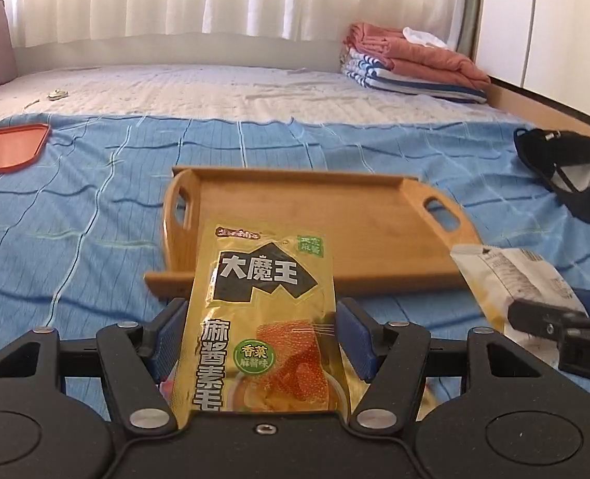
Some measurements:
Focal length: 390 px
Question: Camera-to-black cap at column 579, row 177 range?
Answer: 69.3 centimeters

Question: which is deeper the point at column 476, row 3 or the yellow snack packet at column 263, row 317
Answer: the point at column 476, row 3

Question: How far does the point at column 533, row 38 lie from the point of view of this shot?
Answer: 112.6 centimeters

